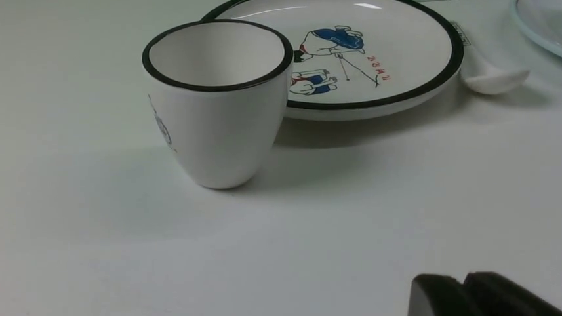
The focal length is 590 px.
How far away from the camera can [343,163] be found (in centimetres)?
35.3

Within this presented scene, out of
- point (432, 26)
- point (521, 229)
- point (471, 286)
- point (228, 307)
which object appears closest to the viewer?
point (471, 286)

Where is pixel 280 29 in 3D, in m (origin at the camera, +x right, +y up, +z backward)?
(-0.001, 0.103, -0.476)

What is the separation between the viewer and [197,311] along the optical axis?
26.6 cm

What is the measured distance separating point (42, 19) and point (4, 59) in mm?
71

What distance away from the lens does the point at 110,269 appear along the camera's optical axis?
0.282 metres

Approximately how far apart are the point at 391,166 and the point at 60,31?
297 mm

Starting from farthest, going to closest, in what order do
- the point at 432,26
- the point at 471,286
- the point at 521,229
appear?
the point at 432,26 → the point at 521,229 → the point at 471,286

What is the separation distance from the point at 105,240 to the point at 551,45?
33.0 cm

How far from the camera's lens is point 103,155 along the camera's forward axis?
1.155 feet

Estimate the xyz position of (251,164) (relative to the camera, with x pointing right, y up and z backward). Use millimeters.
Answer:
(-15, -3, -309)

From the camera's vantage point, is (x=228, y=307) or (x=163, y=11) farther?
(x=163, y=11)

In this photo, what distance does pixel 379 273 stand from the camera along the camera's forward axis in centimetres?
28.8

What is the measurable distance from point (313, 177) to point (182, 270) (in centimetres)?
9.8

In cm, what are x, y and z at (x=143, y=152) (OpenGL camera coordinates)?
(-8.4, 0.3, -35.6)

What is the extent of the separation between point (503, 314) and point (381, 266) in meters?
0.192

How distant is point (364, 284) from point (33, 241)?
0.550ft

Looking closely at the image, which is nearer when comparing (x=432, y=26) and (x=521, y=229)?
(x=521, y=229)

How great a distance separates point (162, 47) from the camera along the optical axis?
299 mm

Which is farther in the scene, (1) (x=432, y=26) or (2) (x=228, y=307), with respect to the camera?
(1) (x=432, y=26)

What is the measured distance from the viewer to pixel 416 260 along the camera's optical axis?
0.296 m

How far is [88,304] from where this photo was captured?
26.6 cm

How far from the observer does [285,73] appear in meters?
0.285
